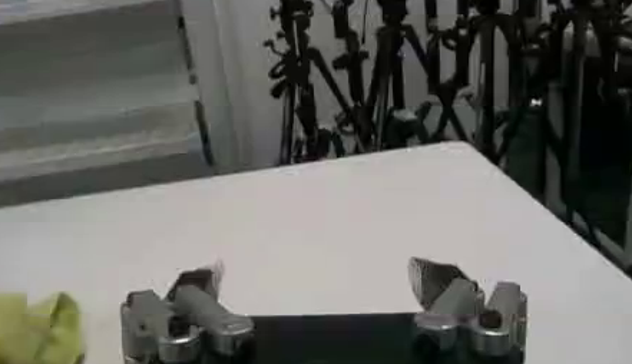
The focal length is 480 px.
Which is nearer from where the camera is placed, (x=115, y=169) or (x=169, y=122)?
(x=169, y=122)

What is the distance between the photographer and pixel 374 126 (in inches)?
52.47

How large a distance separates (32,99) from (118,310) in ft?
4.300

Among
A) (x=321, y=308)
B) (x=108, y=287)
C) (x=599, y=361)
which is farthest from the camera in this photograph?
(x=108, y=287)

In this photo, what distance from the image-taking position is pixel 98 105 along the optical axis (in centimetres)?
150.3

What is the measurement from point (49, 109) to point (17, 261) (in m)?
1.103

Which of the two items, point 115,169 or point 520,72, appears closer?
point 520,72

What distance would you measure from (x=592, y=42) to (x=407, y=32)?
0.507 m

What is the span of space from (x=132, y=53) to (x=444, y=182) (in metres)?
1.189

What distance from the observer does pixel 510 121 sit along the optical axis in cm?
128.9

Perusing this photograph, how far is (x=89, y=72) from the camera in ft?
4.804

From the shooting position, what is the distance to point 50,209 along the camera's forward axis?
70.1 centimetres

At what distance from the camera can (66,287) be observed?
49.6 centimetres

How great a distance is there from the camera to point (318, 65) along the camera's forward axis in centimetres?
130.4

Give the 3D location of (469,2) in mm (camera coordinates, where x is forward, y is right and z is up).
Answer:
(1420, 460, 540)

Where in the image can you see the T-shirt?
(16, 347)

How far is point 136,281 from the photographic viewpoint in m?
0.489

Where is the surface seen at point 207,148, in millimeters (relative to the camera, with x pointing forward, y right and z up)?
(1075, -248, 77)
